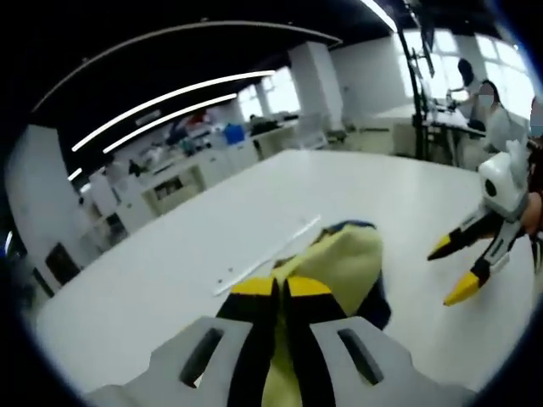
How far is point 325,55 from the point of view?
3.257 metres

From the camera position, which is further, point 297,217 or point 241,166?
point 241,166

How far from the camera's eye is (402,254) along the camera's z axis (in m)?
0.242

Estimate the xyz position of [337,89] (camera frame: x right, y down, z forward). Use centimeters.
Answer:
(144.4, -267.0, 364.2)

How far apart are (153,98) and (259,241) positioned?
5.179 m

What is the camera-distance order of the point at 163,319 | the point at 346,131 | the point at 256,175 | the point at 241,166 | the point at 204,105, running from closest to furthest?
1. the point at 163,319
2. the point at 256,175
3. the point at 241,166
4. the point at 346,131
5. the point at 204,105

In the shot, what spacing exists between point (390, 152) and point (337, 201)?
2889 mm

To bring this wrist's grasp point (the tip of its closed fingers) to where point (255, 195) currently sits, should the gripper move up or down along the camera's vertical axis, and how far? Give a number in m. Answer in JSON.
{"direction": "up", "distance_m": 0.063}

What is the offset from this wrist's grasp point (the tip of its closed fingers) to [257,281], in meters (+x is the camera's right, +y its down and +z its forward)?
(-0.010, -0.001, -0.023)

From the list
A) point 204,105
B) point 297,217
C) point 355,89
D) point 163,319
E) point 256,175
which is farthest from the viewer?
point 204,105

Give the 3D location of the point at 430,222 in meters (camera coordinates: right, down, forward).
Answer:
(0.313, 0.048, 0.270)

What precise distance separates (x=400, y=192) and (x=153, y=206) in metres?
2.471

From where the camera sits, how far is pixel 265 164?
0.938m

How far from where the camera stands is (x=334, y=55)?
11.562ft

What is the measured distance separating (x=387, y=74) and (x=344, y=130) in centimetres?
205.1

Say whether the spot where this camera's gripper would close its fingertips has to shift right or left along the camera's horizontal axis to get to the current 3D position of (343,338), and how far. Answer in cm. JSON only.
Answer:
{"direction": "right", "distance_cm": 2.8}

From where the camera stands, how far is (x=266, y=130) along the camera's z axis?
102.00 inches

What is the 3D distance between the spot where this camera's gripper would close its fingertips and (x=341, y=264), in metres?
0.061

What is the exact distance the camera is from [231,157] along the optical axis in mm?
2179

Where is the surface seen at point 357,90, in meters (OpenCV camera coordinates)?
(2.039, -2.785, 3.683)

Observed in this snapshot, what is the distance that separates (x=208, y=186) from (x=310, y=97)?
11.020 ft

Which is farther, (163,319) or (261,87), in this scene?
(261,87)

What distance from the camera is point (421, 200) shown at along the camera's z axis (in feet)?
1.104

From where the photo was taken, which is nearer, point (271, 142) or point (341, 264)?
point (341, 264)

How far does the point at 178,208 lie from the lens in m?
0.733

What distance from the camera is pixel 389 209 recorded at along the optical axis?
353mm

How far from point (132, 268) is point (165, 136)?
5886mm
